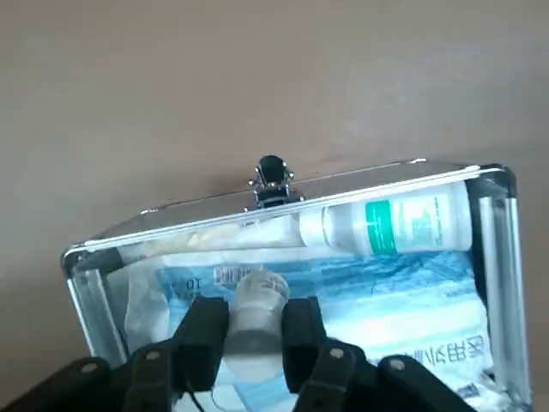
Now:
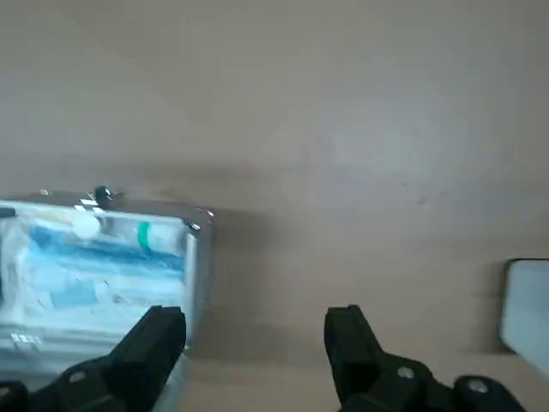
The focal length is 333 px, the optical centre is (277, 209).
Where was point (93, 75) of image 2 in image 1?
out of view
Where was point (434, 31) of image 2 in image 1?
out of view
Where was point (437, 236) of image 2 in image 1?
out of view
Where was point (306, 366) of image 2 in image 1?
out of view
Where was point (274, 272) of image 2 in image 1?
[548, 237]
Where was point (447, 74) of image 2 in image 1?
out of view
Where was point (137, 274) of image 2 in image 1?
[383, 307]
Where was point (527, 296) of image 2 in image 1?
out of view
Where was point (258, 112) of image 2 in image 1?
out of view
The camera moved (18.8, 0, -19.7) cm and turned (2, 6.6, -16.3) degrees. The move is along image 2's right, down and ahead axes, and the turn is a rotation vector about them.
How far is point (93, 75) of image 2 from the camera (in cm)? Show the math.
Same point in image 1: out of view, so can't triangulate
Depth by eye ≈ 46.1 cm
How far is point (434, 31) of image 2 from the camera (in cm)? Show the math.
Same point in image 1: out of view, so can't triangulate
Depth by eye ≈ 46.4 cm
